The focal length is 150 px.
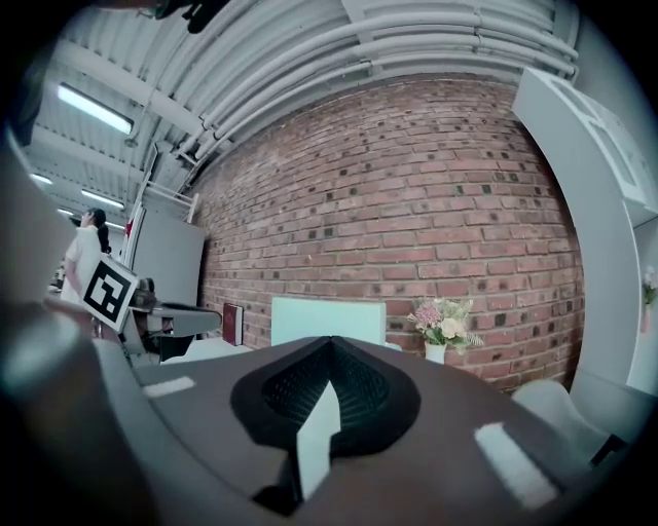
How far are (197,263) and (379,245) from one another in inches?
50.28

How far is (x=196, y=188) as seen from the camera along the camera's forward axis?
1.690 meters

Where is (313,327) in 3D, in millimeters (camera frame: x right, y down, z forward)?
(-38, 129, 280)

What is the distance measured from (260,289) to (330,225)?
48.0cm

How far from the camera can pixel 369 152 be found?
0.634 m

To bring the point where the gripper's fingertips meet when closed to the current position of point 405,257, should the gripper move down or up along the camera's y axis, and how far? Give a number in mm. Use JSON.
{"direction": "up", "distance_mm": 61}

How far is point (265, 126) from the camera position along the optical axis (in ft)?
3.767

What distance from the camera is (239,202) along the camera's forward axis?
100.1 cm

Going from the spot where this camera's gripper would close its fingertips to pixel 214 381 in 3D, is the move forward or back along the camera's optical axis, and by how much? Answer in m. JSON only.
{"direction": "back", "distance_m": 0.066}

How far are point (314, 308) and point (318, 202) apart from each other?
0.546m

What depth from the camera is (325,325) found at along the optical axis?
270 millimetres

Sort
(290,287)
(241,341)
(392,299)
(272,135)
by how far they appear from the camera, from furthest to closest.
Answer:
(272,135) > (241,341) > (290,287) > (392,299)

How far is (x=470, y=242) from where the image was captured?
418mm

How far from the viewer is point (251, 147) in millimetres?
1150

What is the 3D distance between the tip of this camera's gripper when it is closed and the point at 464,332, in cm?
36.6

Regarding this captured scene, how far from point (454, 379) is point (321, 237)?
0.633m

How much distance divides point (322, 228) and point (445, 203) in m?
0.495

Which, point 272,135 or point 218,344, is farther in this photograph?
point 272,135

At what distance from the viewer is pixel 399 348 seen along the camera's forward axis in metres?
0.382

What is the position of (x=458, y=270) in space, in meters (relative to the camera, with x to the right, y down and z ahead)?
(0.407, 0.036, 0.425)

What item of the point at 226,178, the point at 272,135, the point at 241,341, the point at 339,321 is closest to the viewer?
the point at 339,321

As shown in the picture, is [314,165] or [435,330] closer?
[435,330]

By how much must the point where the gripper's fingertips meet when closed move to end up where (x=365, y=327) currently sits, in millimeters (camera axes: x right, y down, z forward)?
(60, 58, 134)

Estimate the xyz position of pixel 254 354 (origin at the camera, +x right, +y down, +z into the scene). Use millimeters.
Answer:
(-41, 50, 69)

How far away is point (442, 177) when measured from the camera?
1.592 feet

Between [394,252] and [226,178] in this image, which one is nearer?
[394,252]

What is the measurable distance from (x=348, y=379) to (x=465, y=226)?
0.598 meters
